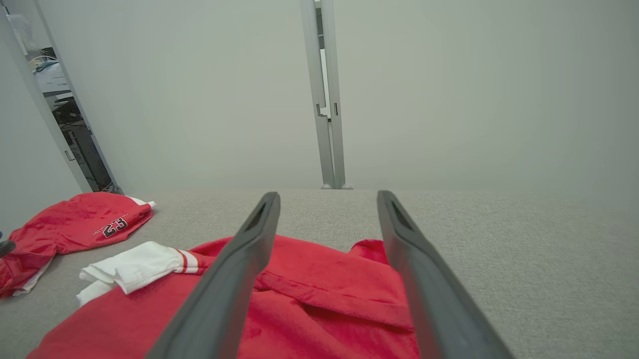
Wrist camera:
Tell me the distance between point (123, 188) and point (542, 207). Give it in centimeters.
141.6 centimeters
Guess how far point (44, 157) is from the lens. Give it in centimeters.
71.6 centimeters
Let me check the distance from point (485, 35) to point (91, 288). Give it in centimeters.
82.6 centimeters
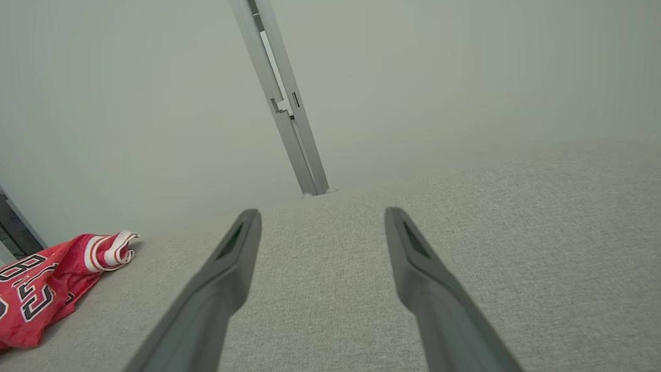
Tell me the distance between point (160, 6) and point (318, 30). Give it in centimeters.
35.4 centimeters
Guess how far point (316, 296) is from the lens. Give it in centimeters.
30.0 centimeters
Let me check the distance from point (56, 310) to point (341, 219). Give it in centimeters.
39.8 centimeters
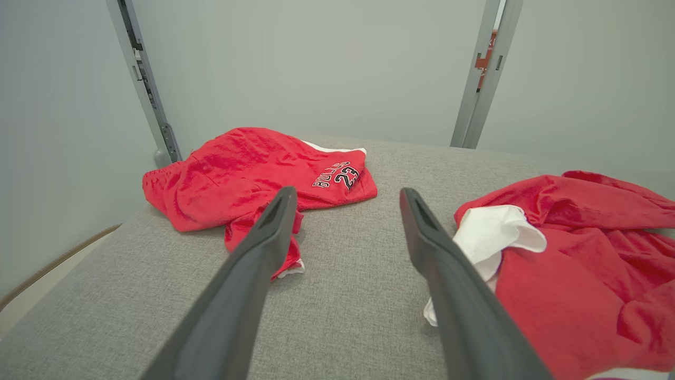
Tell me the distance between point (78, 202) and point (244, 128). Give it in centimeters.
43.7 centimeters
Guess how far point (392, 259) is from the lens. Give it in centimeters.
24.2 centimeters
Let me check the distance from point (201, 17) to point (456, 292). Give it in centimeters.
89.2 centimeters
